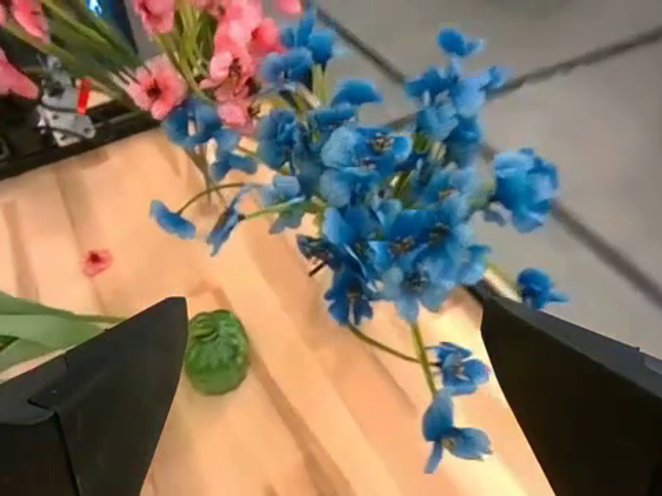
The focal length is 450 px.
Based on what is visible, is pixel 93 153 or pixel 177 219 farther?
pixel 93 153

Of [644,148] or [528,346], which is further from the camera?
[644,148]

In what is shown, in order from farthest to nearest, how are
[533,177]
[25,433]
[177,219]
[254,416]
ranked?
[254,416] > [177,219] > [533,177] > [25,433]

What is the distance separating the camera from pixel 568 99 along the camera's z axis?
217.1 centimetres

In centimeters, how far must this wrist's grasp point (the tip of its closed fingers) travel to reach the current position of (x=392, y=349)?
35.7

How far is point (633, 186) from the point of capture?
72.35 inches

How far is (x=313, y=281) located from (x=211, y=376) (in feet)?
0.516

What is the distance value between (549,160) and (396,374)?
1767mm

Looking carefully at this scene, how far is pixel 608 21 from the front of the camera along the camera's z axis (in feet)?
8.613

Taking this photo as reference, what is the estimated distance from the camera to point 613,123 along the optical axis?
2.080m

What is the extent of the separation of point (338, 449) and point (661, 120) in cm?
237.5

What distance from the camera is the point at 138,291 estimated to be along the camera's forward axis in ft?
1.565

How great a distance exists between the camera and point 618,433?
2.80 inches

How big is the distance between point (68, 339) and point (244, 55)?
0.606ft

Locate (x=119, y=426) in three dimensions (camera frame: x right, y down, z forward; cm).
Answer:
(-3.5, 3.0, 7.3)

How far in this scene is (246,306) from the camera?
1.551ft

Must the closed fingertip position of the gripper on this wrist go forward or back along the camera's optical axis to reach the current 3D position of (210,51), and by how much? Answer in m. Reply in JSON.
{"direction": "forward", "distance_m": 0.146}

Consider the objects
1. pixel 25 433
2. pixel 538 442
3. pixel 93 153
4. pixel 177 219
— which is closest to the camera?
pixel 25 433

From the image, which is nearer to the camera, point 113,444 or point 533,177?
point 113,444

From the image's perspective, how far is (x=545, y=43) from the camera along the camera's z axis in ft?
8.091

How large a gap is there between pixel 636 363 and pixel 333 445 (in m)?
0.360

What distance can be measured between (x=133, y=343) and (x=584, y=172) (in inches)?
83.17

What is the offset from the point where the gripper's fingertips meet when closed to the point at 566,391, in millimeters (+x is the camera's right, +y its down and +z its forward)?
(38, 8, -28)

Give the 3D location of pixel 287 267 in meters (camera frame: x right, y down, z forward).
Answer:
(-0.050, 0.022, 0.505)

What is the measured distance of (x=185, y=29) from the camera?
0.247 metres

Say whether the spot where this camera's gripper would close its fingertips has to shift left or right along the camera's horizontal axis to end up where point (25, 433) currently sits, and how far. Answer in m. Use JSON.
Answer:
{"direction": "left", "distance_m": 0.040}

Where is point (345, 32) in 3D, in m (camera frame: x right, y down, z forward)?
(0.077, -1.195, 2.478)
